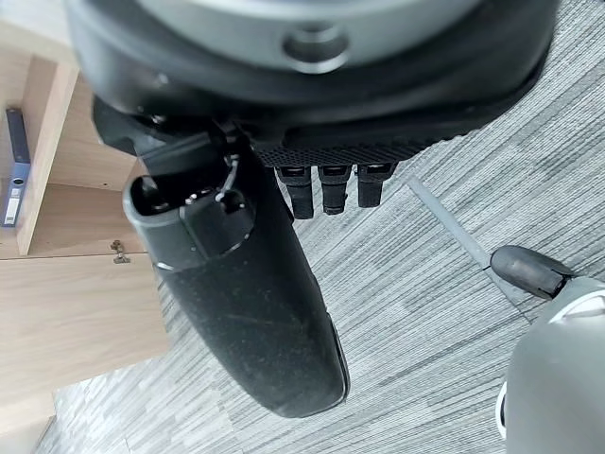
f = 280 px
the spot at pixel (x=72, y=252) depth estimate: 99.6 centimeters
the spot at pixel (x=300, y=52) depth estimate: 4.5 centimeters
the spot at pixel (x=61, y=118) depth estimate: 63.6 centimeters
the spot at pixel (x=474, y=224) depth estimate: 53.7 centimeters
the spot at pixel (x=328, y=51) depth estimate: 4.5 centimeters
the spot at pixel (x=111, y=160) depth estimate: 105.4 centimeters
